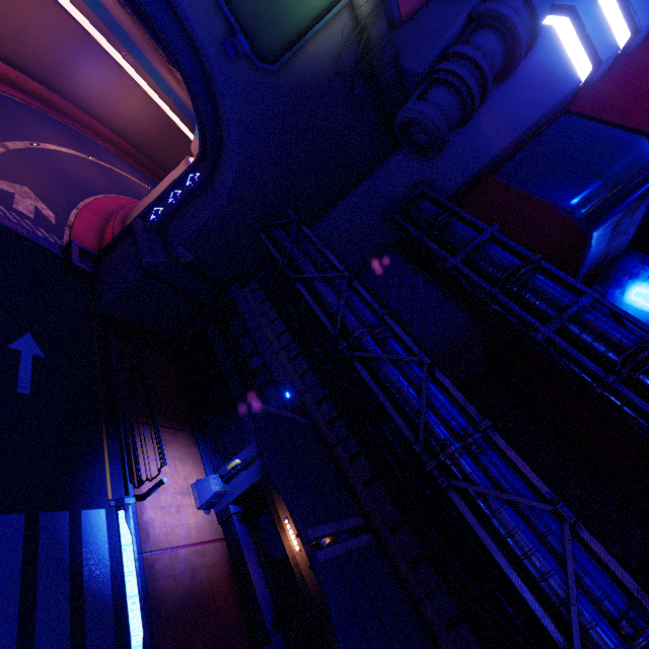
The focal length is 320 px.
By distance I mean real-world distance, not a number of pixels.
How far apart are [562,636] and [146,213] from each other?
77.5 feet

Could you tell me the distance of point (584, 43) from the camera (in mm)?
17844

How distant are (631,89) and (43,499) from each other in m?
30.9

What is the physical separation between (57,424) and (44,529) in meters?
3.41

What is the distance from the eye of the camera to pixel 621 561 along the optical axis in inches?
608

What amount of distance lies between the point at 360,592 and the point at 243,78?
17483mm

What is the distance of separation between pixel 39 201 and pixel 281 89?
52.6 feet

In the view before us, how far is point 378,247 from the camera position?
19281 millimetres

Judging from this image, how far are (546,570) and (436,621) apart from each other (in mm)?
3608

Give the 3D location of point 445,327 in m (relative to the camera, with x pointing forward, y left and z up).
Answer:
(15.92, -5.95, -0.12)

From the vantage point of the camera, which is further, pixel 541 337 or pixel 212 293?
pixel 212 293

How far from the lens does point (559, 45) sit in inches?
687

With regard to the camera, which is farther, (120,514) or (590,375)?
(590,375)

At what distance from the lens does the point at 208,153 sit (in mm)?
17891

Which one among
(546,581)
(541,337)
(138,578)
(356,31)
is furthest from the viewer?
(356,31)

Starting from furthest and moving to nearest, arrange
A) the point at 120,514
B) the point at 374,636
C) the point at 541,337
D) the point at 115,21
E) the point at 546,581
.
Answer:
1. the point at 115,21
2. the point at 541,337
3. the point at 120,514
4. the point at 546,581
5. the point at 374,636

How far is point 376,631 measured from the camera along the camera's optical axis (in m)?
7.06

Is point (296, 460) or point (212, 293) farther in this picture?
point (212, 293)

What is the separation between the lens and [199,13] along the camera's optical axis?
11188mm

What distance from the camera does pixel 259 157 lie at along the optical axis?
50.3ft

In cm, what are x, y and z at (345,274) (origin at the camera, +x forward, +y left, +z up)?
(1340, -86, 207)

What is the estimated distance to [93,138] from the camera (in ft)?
120

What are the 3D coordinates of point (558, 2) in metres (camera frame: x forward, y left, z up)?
(17.69, -12.74, 17.55)
